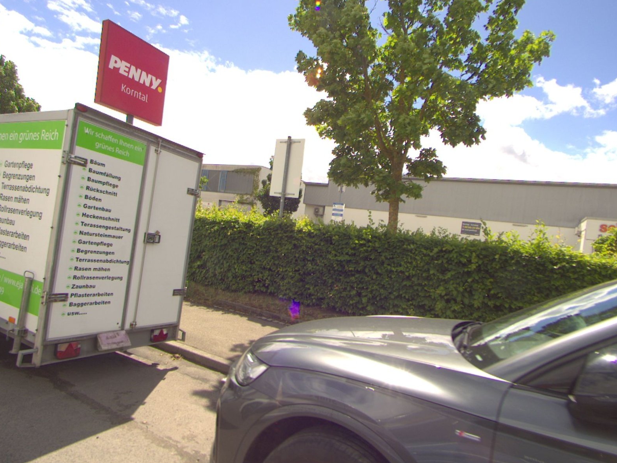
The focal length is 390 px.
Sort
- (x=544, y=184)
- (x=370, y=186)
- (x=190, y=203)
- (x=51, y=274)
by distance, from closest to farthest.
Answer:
(x=51, y=274)
(x=190, y=203)
(x=370, y=186)
(x=544, y=184)

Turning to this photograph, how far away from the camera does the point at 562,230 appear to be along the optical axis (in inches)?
1387

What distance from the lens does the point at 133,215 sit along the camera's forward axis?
3599 millimetres

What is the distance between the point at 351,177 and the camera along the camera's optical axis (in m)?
7.02

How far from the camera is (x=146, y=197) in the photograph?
3.73 metres

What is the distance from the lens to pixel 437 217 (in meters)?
40.2

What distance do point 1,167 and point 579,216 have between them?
134ft

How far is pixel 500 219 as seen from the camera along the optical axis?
37.5 m

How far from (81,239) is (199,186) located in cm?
144

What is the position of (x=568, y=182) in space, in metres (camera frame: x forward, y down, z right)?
(34.94, -4.06, 22.50)

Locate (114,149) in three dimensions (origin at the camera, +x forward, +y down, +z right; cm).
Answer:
(336, -70, -172)

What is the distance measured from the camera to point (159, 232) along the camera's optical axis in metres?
3.88

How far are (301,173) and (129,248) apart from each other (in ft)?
16.5

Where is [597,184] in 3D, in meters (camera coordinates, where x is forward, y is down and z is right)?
(34.10, -3.80, 24.35)

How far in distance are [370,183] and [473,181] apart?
1381 inches

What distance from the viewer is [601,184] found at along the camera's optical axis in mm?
33967

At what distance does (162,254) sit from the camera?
392 cm

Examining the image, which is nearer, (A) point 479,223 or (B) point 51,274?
(B) point 51,274

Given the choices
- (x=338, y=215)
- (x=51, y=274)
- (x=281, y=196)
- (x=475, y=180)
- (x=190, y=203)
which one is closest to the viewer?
(x=51, y=274)

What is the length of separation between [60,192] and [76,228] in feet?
1.10

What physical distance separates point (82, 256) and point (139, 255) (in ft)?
1.90

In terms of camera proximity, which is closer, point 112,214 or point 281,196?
point 112,214

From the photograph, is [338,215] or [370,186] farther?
[338,215]
